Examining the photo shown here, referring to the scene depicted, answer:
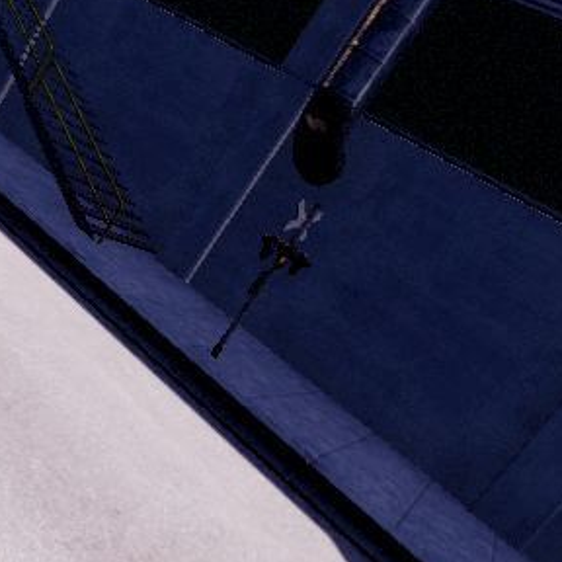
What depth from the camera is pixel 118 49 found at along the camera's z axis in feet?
50.6

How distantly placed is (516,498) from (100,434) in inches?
321

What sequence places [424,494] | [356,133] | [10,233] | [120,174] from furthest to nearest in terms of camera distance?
[120,174] > [356,133] > [424,494] > [10,233]

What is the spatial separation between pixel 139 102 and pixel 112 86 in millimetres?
996

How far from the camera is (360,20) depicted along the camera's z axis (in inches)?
524

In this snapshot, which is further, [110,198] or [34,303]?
[110,198]

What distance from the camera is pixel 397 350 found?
1241cm

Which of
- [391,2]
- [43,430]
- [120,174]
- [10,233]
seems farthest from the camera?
[120,174]

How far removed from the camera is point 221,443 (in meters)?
7.55

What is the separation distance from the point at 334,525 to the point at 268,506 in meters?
1.12

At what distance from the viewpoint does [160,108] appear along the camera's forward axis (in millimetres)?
14801

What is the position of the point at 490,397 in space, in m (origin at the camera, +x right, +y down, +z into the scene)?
(3.54, 2.06, 11.83)

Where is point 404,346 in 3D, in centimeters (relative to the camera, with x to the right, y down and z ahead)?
(220, 125, 1238)

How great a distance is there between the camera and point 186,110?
1457 cm

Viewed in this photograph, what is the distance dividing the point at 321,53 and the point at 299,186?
275 cm

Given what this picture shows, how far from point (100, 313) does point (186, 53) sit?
27.1 ft

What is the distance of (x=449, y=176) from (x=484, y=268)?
1.84m

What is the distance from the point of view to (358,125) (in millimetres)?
13229

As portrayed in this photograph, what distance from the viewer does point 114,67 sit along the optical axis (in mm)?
15399

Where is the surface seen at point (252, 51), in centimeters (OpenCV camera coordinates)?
(-73, -500, 1391)

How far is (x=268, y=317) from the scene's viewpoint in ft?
43.6

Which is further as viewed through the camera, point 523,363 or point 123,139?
point 123,139

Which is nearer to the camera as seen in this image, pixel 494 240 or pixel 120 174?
pixel 494 240
